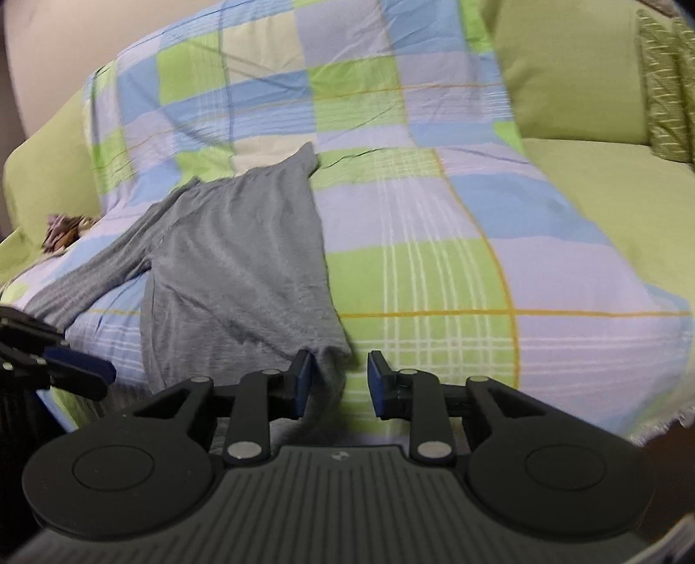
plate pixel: Plate not visible.
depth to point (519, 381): 0.146 meters.
